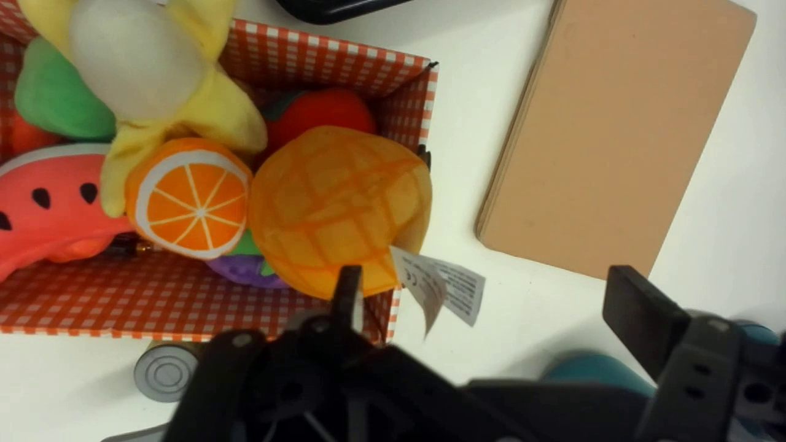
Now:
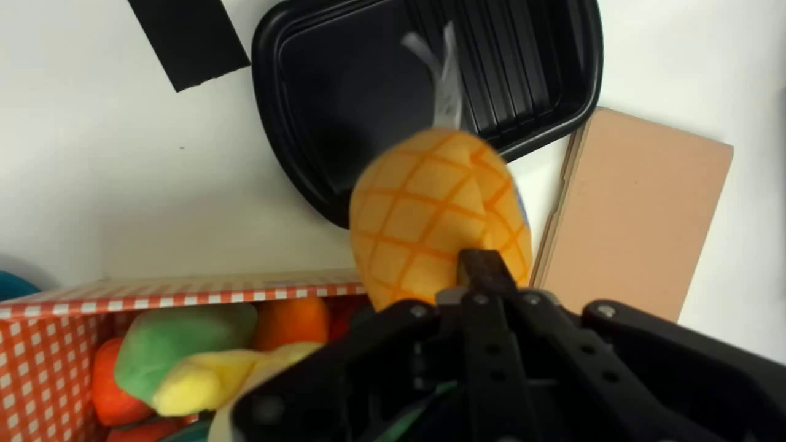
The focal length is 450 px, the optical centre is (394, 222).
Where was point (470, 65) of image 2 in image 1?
out of view
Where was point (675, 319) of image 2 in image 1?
[675, 209]
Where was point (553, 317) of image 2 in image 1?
on the gripper
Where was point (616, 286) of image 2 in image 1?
[605, 155]
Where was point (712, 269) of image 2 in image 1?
[727, 165]
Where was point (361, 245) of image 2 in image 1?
out of view
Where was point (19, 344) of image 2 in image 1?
out of view
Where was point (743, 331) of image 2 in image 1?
[762, 251]
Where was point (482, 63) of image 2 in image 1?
out of view
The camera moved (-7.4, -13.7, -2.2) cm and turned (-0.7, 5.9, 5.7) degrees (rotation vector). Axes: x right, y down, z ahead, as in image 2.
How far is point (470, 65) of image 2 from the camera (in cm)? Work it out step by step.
Match in image 1: out of view, so can't triangulate
Depth ≈ 33.6 cm
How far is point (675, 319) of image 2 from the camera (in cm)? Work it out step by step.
Match in image 1: (675, 209)
Lens distortion: small
Corrected for the turn = (675, 209) rotated by (0.7, -5.9, -5.7) degrees = (612, 180)
Shift in y = 180 − 319 = -139 px
Pixels from centre = 180 − 222 = -42 px
Depth = (focal length × move down − pixels from centre × move ahead) / shift = (450 × (-13.7) − (-42) × (-2.2)) / (-139) = (-6165 − 92.4) / (-139) = -6257.4 / (-139) = 45.0 cm
